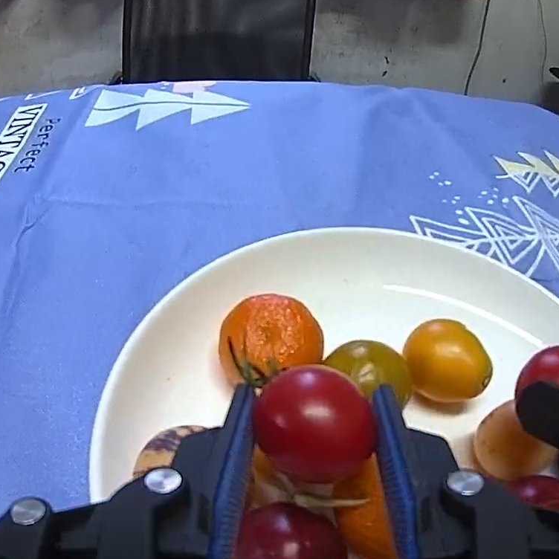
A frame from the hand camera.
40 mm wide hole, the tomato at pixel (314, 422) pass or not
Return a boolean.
True
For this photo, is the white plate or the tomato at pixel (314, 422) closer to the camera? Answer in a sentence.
The tomato is closer to the camera.
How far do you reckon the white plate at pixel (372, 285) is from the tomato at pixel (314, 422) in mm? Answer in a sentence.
That's roughly 156 mm.
